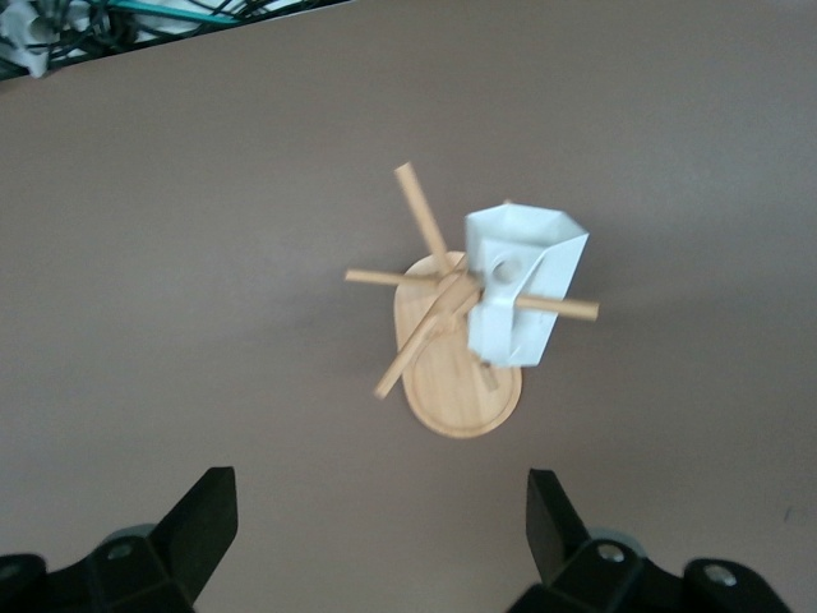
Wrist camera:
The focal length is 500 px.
How far is the cup at pixel (524, 287) from where the picture was taken in cm?
Answer:
approx. 31.8 cm
Should the hand be moved left or right to match up with the cup at pixel (524, 287)?
Answer:
right
